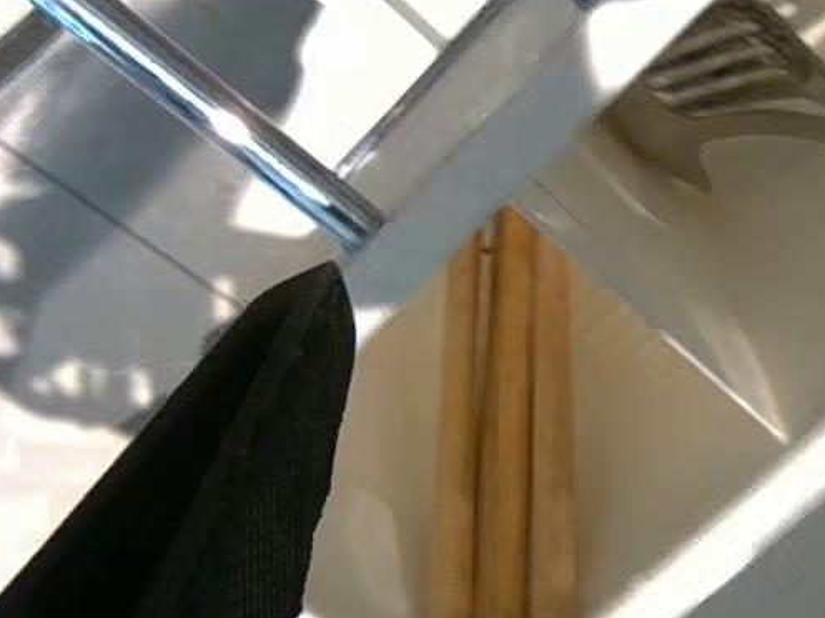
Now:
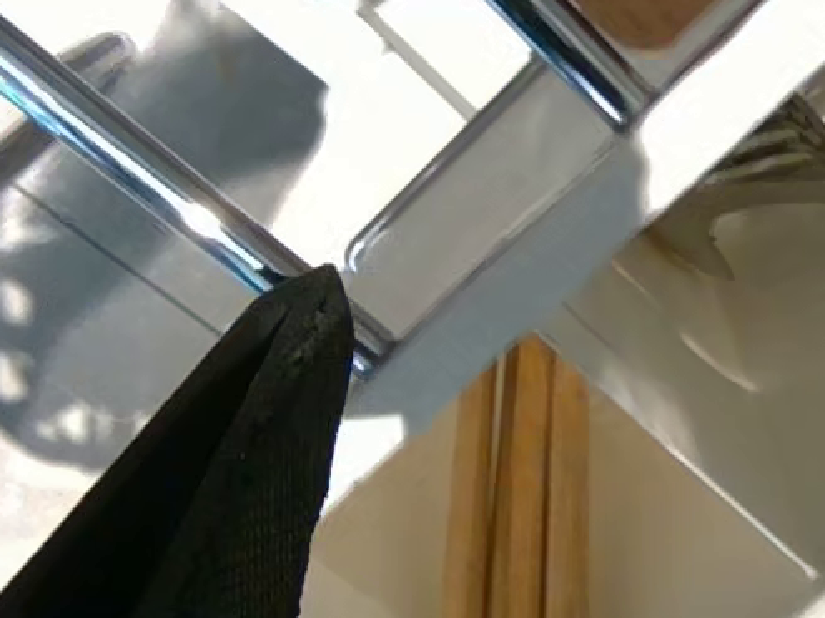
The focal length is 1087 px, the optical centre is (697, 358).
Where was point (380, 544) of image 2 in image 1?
[377, 434]
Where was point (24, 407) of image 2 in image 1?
[17, 363]
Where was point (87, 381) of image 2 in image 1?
[78, 334]
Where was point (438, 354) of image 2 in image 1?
[422, 227]
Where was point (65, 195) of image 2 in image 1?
[49, 149]
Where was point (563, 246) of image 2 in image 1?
[535, 120]
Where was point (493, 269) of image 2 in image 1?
[471, 145]
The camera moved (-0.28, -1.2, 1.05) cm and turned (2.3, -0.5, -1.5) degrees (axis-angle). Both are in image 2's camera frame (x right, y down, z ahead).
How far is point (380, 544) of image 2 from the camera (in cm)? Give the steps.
Match in image 1: (377, 434)
Lens distortion: small
Without the rotation = (377, 434) rotated by (-2.3, 0.5, 1.5) degrees = (384, 469)
Shift in y = 469 − 544 = -75 px
Pixels from centre = 469 − 358 = 111 px
Depth = (focal length × move down − pixels from centre × move ahead) / shift = (1087 × (-1.2) − 111 × 1.05) / (-75) = (-1304.4 − 116.55) / (-75) = -1420.95 / (-75) = 18.9 cm
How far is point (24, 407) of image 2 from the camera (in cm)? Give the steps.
Match in image 1: (17, 363)
Lens distortion: small
Without the rotation = (17, 363) rotated by (-2.3, 0.5, 1.5) degrees = (29, 389)
Shift in y = 389 − 407 = -18 px
Pixels from centre = 389 − 358 = 31 px
Depth = (focal length × move down − pixels from centre × move ahead) / shift = (1087 × (-1.2) − 31 × 1.05) / (-18) = (-1304.4 − 32.55) / (-18) = -1336.95 / (-18) = 74.3 cm
